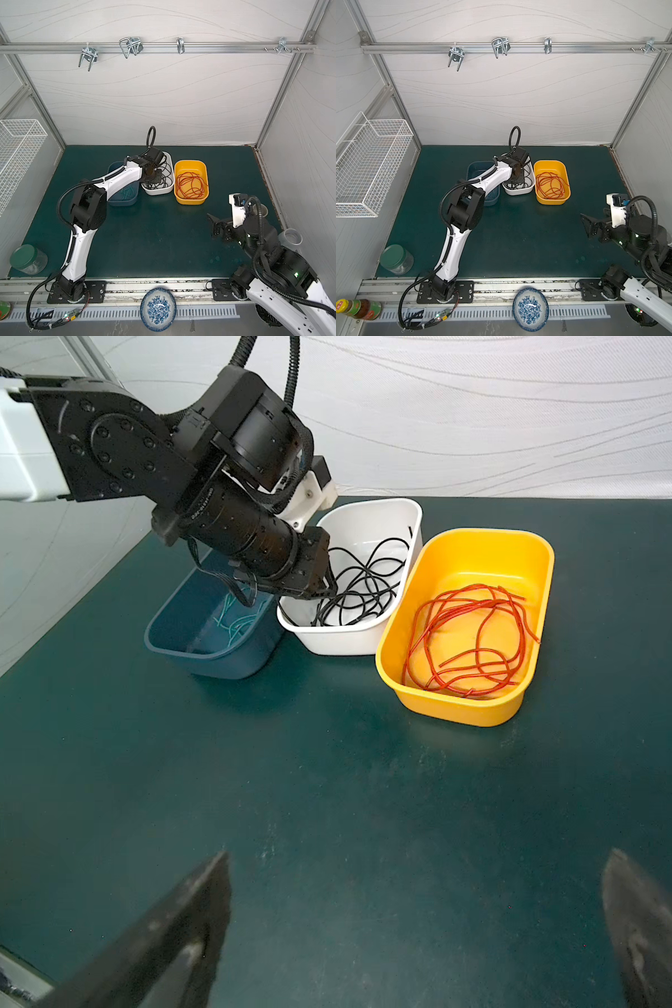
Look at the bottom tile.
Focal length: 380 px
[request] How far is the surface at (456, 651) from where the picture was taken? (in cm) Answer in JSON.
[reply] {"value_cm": 43.8}
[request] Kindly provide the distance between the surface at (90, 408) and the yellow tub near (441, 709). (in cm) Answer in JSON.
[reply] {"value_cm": 32.2}
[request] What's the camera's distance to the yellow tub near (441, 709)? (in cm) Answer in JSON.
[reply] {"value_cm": 35.9}
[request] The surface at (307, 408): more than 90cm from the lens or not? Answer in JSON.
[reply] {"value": false}
